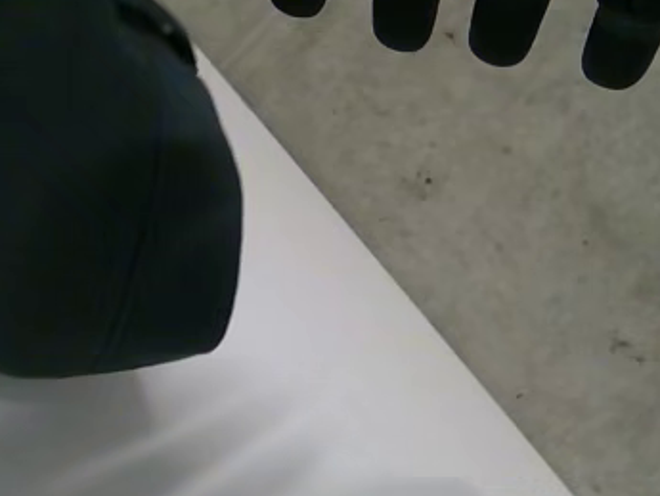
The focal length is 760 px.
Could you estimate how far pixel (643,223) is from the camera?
The depth of pixel (643,223) is 59.8 cm.
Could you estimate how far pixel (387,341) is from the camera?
The depth of pixel (387,341) is 53.6 cm.
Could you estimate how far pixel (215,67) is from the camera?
The depth of pixel (215,67) is 70.8 cm.
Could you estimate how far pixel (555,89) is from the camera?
The depth of pixel (555,89) is 61.5 cm.
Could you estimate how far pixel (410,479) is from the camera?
The depth of pixel (410,479) is 40.8 cm.
